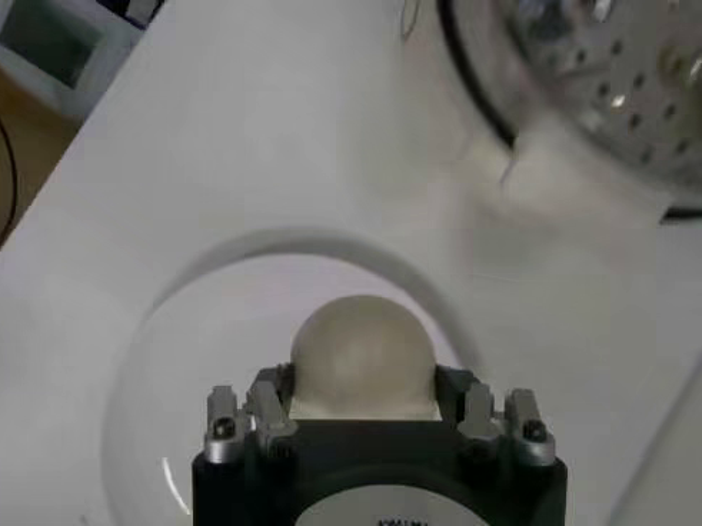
what is distance of the bun at x=361, y=356 to the camera
In metres, please. Answer: ~0.207 m
Estimate the distance from the camera to the spot at x=453, y=259. In metres, please. Answer: ~0.431 m
whats closer to the camera the spot at x=139, y=472 or the spot at x=473, y=420 Answer: the spot at x=473, y=420
Could you estimate how far the spot at x=133, y=429 is from the camera (metres)? Answer: ~0.388 m
Judging by depth only, is the spot at x=486, y=219 nearer to the viewer than the spot at x=665, y=39? Answer: no
Camera-to-spot at x=536, y=253 range (metres)? Answer: ~0.440 m
Distance between the bun at x=361, y=356 and the spot at x=453, y=259 please
In metres, please. Answer: ~0.245 m
